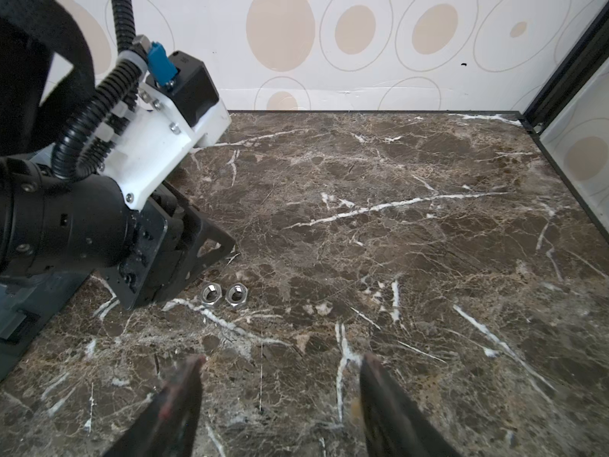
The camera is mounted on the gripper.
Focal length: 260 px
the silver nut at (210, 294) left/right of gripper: left
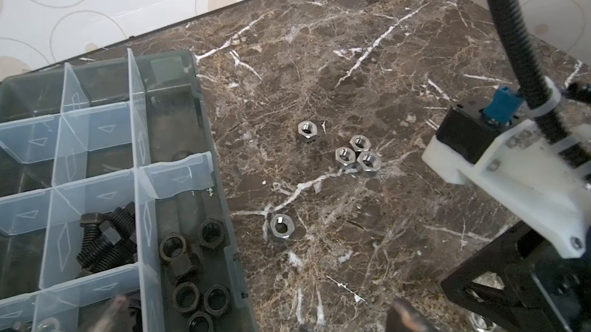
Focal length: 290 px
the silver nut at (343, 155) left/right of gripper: right
